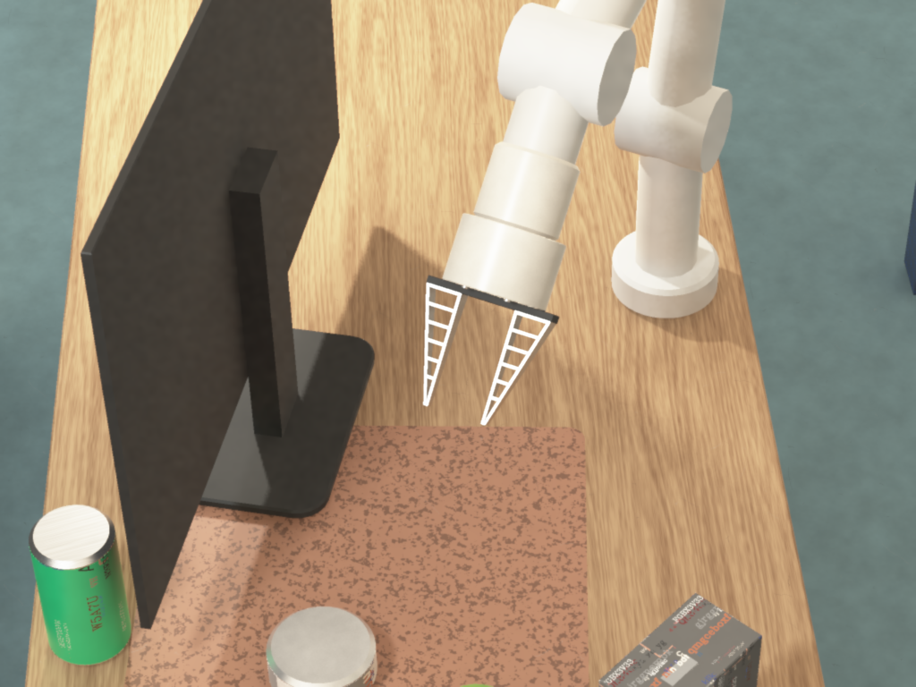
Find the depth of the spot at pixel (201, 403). 1.91 m
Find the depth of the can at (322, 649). 1.88 m
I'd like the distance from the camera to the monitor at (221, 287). 1.92 m
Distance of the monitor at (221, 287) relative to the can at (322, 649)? 0.30 m
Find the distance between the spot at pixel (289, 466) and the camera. 2.06 m
